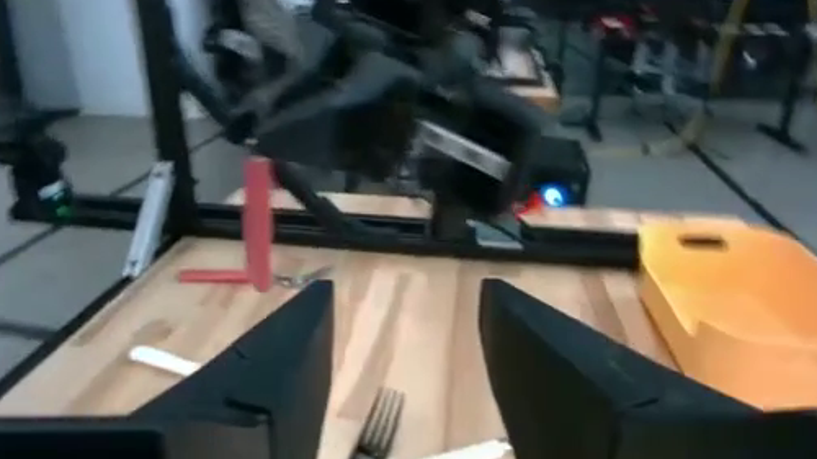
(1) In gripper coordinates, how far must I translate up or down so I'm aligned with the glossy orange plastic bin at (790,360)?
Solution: 18.6 cm down
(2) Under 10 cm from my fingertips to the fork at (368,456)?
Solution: No
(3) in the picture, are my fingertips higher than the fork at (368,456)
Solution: Yes
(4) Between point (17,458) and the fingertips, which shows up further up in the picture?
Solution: The fingertips
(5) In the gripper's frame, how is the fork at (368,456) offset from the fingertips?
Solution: 1.1 cm left, 24.5 cm down, 20.3 cm forward
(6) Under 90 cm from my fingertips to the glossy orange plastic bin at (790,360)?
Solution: Yes
